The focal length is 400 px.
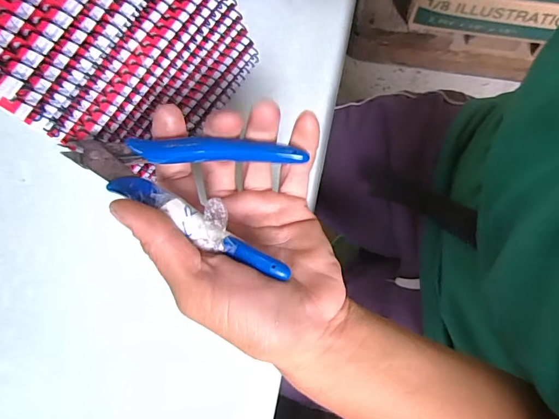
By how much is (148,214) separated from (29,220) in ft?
0.582

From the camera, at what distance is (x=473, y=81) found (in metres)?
1.185

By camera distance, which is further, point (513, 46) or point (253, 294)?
point (513, 46)

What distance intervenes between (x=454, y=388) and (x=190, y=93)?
23.6 centimetres

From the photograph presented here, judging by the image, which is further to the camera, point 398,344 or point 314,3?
point 314,3

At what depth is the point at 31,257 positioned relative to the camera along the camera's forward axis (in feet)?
0.968

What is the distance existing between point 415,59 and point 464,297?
98.8 centimetres

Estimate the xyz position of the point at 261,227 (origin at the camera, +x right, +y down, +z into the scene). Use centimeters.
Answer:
(-0.9, 1.0, 21.4)

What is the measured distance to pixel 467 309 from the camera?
1.024ft

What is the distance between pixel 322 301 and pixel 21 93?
15.6 centimetres

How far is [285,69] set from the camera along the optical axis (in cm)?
31.0

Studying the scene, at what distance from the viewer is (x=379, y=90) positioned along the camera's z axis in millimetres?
1206

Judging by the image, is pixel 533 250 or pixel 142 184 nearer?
pixel 142 184

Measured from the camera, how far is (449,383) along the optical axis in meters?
0.213

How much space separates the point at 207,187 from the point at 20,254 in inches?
6.95

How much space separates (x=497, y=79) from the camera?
116.3cm

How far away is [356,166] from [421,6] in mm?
690

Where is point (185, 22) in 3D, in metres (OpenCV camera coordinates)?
(-0.052, -0.104, 0.223)

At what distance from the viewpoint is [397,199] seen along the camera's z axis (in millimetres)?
383

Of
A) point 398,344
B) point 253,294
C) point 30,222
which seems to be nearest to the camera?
point 253,294

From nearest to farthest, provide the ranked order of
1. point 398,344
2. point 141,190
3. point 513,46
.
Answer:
1. point 141,190
2. point 398,344
3. point 513,46

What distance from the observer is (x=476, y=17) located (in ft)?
3.045

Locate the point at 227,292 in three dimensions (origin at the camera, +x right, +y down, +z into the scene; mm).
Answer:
(-22, 35, 167)
